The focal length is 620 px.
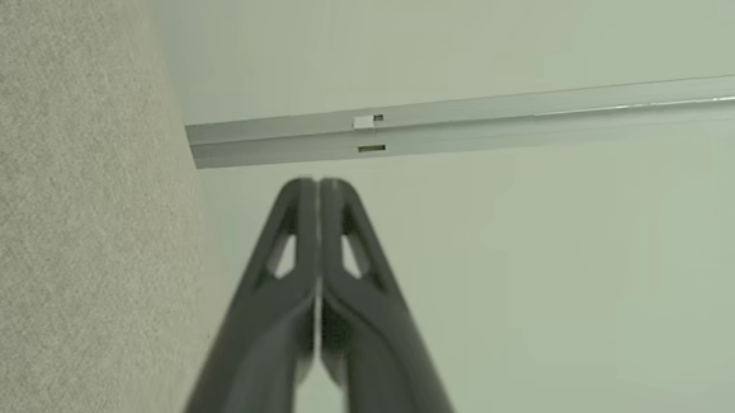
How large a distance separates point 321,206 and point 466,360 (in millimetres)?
926

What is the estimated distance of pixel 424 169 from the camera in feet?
2.603

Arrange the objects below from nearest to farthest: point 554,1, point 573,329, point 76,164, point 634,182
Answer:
point 76,164 < point 554,1 < point 634,182 < point 573,329

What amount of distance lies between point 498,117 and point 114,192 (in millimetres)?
541

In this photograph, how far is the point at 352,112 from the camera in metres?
0.748

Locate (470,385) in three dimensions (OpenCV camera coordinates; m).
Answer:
(0.158, 0.277, 1.009)

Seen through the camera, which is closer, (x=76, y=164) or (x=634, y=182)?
(x=76, y=164)

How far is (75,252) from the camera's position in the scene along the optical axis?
0.850ft

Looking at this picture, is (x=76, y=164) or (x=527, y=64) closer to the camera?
(x=76, y=164)

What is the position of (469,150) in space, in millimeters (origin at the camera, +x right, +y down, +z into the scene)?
(123, -70, 776)

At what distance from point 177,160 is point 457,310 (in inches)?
24.21

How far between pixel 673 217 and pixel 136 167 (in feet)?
2.324

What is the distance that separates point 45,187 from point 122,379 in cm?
11.0

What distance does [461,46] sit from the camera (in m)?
0.700

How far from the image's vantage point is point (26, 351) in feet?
0.724

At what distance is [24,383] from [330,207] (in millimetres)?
186

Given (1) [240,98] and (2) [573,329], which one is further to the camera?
(2) [573,329]

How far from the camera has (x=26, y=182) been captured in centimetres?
22.5

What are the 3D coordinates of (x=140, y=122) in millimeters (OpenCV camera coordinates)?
(-127, -47, 333)

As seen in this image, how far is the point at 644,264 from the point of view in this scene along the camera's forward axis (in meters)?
0.866

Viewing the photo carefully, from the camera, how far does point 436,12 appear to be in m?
0.678

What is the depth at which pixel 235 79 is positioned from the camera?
722 mm

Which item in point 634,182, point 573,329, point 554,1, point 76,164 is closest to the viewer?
point 76,164
